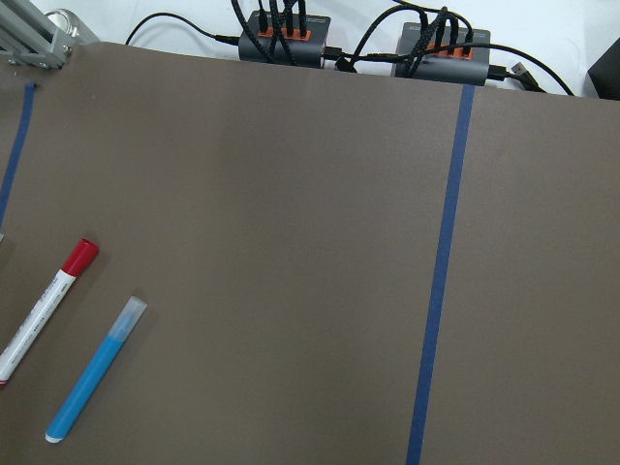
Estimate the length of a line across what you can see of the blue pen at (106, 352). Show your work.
True span: about 13.4 cm
Edges: (50, 442), (140, 299)
Apparent span = sqrt((140 - 50)^2 + (442 - 299)^2) = 169 px
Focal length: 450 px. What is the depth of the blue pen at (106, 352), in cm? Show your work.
Depth = focal length * true span / apparent span = 450 * 13.4 / 169 = 35.7 cm
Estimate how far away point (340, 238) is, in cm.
37.5
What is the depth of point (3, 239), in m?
0.411
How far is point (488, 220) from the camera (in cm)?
36.5
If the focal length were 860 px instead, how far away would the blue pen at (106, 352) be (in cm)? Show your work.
Depth = focal length * true span / apparent span = 860 * 13.4 / 169 = 68.2 cm
